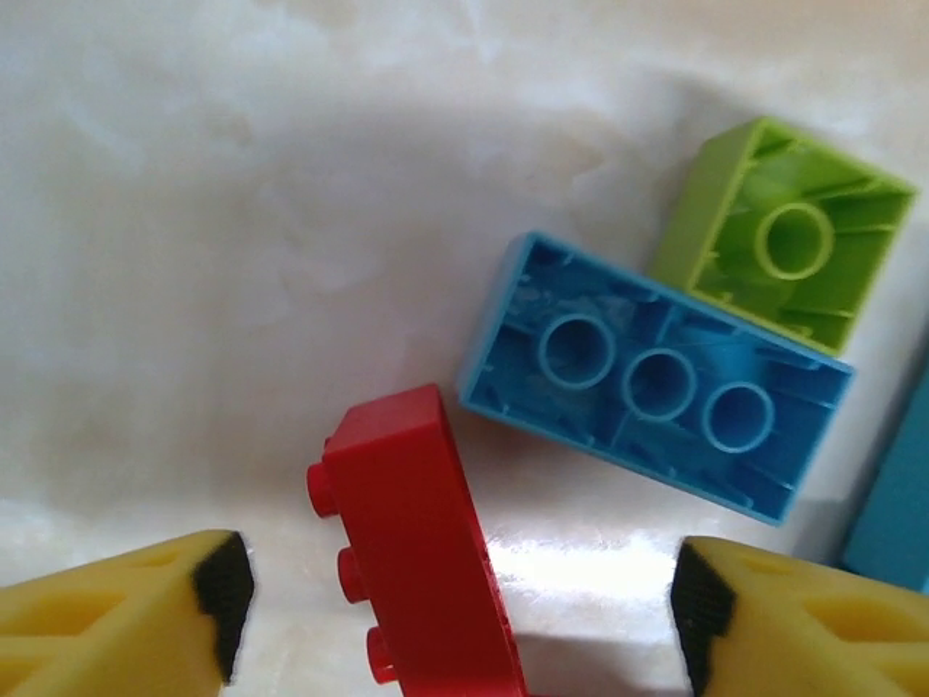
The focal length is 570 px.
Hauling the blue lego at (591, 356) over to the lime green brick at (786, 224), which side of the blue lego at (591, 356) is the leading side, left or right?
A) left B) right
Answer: B)
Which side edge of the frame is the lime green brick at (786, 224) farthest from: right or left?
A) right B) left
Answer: B)
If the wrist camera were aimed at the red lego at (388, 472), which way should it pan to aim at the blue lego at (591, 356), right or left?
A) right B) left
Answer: A)
